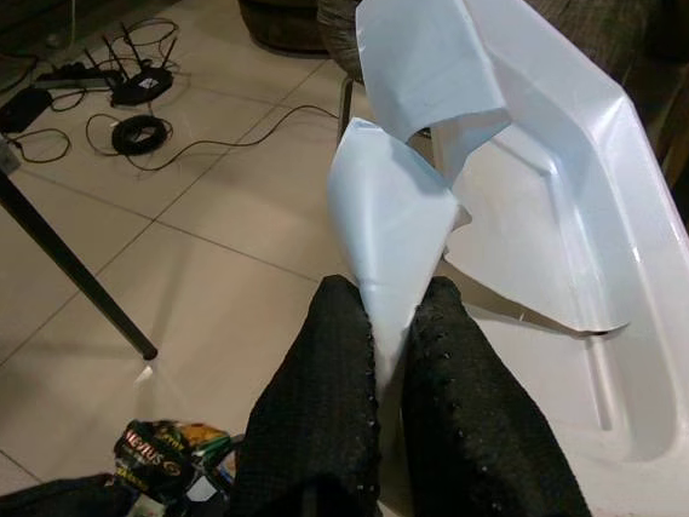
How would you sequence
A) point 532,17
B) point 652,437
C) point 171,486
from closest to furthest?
point 652,437
point 532,17
point 171,486

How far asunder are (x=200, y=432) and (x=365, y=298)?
0.822ft

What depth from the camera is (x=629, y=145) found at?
206mm

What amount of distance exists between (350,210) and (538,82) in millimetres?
145

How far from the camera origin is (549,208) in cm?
20.9

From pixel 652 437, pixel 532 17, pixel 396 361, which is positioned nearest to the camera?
pixel 396 361

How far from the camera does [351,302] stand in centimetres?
7.5

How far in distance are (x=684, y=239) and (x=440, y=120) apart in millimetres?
133

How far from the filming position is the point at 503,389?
0.062 metres

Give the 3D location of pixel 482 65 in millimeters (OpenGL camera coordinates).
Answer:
(27, 38, -96)

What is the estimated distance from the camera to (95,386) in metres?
0.895

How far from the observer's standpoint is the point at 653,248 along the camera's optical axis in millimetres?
181

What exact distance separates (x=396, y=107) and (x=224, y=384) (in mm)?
833

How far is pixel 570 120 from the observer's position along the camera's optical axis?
0.208 m

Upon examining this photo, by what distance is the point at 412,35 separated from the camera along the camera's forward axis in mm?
118

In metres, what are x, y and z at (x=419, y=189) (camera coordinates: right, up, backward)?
(0.015, 0.014, -0.096)

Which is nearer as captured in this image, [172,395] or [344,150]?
[344,150]

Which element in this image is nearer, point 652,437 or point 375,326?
point 375,326

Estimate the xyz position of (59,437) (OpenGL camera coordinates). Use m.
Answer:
(-0.498, -0.313, -0.844)

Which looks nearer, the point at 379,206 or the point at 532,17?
the point at 379,206

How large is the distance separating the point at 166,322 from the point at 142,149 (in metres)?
0.634

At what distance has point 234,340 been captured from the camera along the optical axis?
92.3cm

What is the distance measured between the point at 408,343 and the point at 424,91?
5.8 cm
